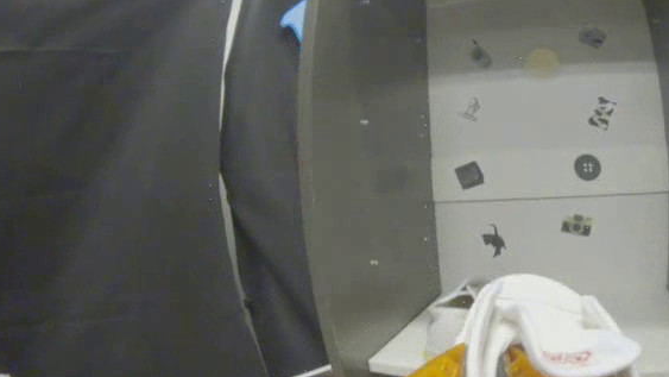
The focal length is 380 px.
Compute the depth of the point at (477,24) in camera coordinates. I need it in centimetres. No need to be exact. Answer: It's 51 cm away.
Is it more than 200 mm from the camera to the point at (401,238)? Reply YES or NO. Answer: YES
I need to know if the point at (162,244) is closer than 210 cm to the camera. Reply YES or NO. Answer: YES
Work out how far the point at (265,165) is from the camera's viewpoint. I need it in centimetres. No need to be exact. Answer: 99 cm or so.
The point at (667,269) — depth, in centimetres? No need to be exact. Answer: It's 36 cm away.
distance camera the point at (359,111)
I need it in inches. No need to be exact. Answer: Approximately 16 in.
